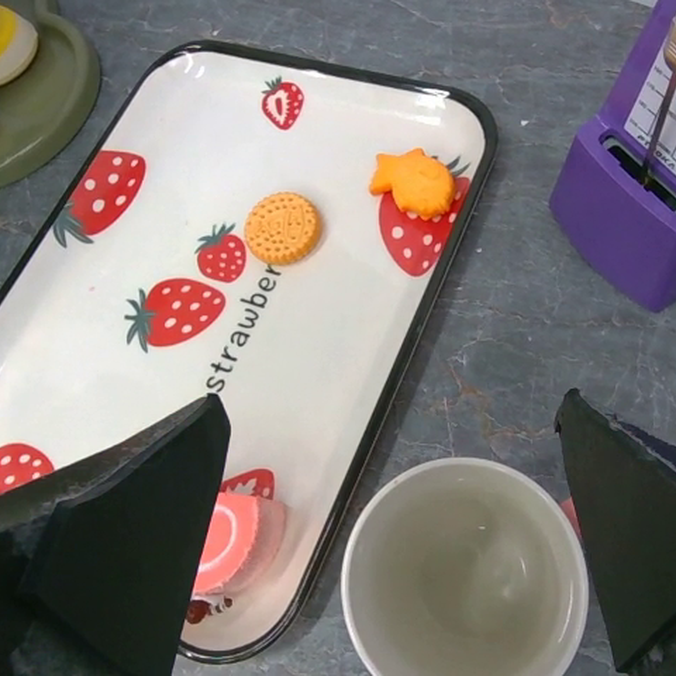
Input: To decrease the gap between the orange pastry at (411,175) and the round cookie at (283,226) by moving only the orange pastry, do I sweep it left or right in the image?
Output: Left.
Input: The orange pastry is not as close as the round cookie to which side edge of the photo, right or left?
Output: Left.
